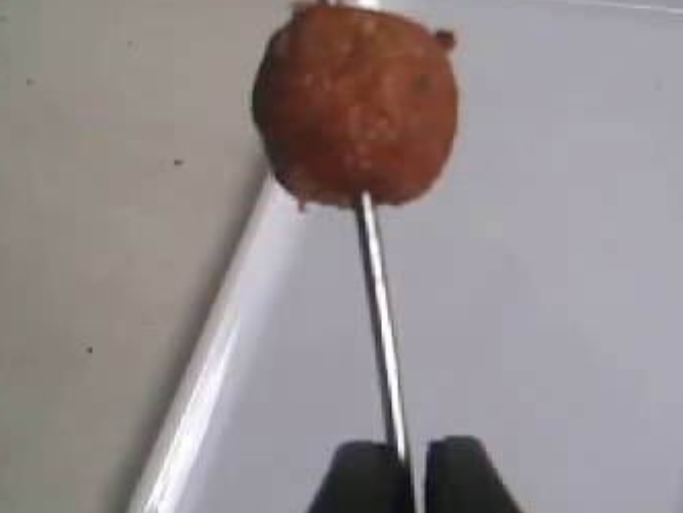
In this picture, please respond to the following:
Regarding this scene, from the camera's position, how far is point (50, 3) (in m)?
0.492

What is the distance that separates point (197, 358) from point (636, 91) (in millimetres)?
184

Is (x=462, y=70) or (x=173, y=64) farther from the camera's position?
(x=173, y=64)

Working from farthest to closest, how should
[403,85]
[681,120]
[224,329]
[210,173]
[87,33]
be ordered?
[87,33] > [210,173] > [224,329] > [681,120] > [403,85]

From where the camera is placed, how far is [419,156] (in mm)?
99

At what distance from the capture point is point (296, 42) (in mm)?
100

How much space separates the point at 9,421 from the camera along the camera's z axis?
15.89 inches

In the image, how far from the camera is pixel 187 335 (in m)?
0.386

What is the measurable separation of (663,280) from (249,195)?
164mm

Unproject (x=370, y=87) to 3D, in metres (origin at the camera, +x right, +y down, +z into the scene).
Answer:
(0.003, -0.016, 0.097)

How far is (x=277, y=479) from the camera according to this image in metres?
0.347

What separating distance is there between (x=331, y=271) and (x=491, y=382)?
0.247 feet

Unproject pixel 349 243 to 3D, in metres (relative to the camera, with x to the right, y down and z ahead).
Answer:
(0.003, -0.005, 0.371)

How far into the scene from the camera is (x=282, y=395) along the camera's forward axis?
0.359 metres

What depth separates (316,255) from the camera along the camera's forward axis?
0.375 metres

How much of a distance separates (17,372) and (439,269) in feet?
0.582

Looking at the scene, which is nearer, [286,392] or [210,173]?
[286,392]

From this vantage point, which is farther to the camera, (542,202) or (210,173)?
(210,173)

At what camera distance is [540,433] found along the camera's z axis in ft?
1.038

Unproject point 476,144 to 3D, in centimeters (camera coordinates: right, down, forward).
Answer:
(4.9, -4.1, 36.5)

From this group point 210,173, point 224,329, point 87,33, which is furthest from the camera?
point 87,33

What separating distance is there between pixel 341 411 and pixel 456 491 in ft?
0.815

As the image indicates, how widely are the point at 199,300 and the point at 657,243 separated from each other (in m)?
0.171
